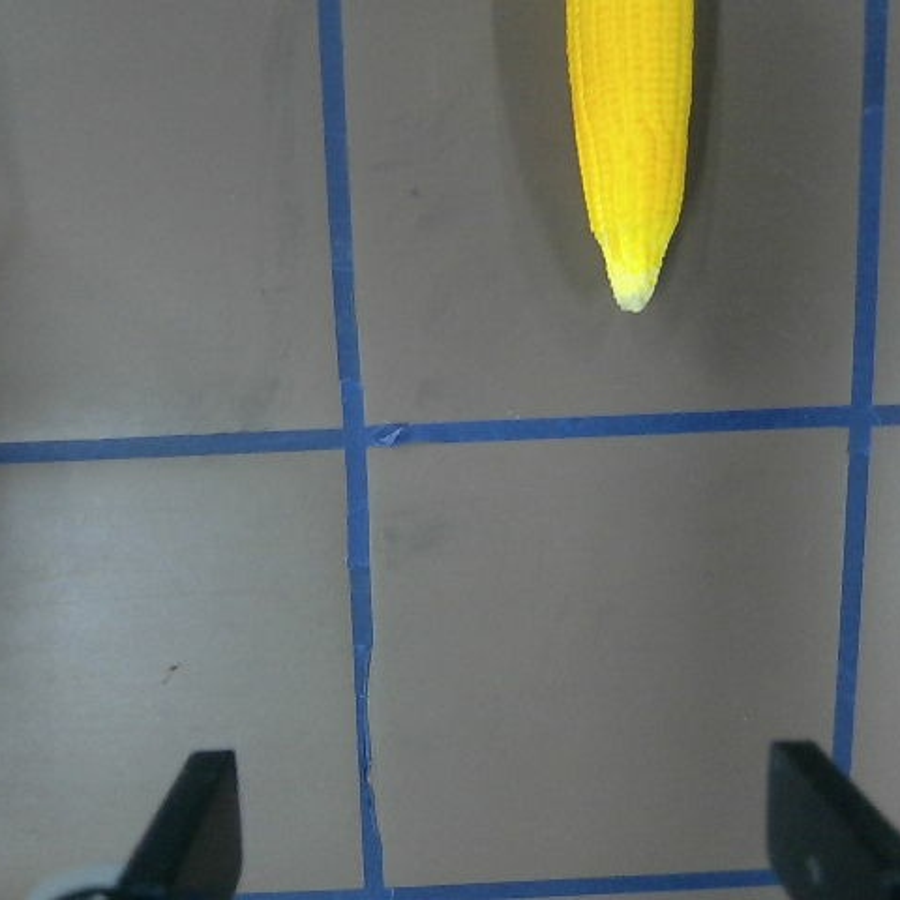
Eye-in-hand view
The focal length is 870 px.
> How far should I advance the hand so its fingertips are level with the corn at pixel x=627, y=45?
193mm in the pointing direction.
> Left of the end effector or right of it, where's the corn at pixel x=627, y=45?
I'm going with right.
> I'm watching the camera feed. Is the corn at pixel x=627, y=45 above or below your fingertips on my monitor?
The corn at pixel x=627, y=45 appears above the fingertips in the picture.
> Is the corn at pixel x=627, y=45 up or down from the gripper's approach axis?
Move up.
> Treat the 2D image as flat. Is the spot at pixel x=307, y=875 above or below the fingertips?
In the 2D image, the spot at pixel x=307, y=875 is below the fingertips.
